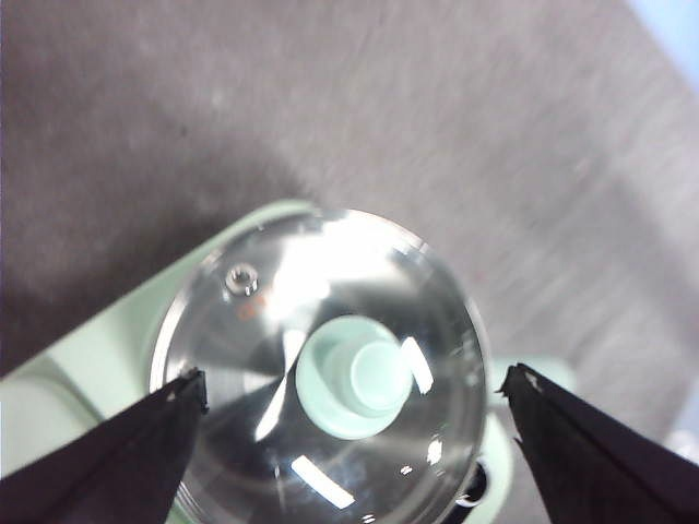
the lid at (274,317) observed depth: 21.1 cm
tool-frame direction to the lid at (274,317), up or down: down
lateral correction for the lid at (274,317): 3.6 cm to the left
